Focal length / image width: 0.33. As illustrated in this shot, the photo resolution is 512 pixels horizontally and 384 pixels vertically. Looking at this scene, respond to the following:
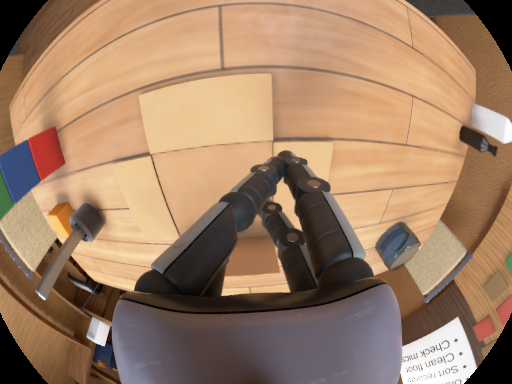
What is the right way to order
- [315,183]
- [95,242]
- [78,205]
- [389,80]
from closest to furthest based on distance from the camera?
[315,183] < [389,80] < [78,205] < [95,242]

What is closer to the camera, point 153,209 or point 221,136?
point 221,136

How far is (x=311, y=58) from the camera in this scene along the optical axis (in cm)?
16.7

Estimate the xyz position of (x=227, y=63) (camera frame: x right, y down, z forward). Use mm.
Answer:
(-35, -160, 168)

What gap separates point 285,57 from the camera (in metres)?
0.167

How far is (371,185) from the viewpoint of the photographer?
0.913 feet

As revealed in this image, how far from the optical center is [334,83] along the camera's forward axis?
185 millimetres

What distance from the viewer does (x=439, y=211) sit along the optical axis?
1.198ft

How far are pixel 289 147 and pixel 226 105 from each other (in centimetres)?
10.1

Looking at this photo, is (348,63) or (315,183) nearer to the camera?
(315,183)

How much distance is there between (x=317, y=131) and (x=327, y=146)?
0.086 feet

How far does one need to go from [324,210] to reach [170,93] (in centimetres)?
22.0

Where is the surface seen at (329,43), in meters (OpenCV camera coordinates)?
(0.099, -0.201, 0.153)

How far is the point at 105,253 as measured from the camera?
0.349 metres

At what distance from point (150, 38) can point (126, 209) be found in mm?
303

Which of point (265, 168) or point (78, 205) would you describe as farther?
point (78, 205)

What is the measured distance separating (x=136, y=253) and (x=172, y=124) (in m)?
0.348

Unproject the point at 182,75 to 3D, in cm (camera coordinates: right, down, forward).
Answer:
(-9.5, -15.0, 17.0)

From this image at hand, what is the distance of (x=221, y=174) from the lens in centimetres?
24.3

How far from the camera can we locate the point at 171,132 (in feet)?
0.661

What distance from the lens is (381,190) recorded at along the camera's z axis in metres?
0.287

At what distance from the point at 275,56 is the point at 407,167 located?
0.336 m

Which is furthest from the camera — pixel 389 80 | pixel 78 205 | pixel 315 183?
pixel 78 205
